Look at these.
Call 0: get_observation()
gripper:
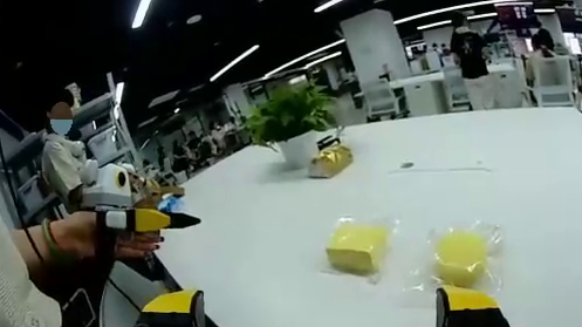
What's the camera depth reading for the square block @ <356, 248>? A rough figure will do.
36 cm from the camera.
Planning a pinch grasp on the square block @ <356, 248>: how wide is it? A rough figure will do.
Just about 9 cm.
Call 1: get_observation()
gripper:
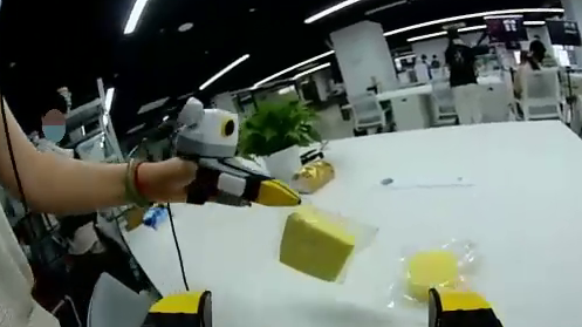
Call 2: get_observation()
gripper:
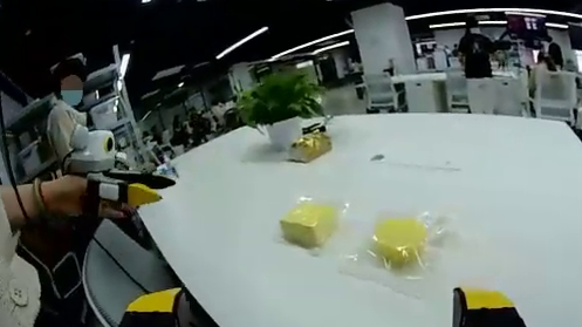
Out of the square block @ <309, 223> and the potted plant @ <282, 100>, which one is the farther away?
It would be the potted plant.
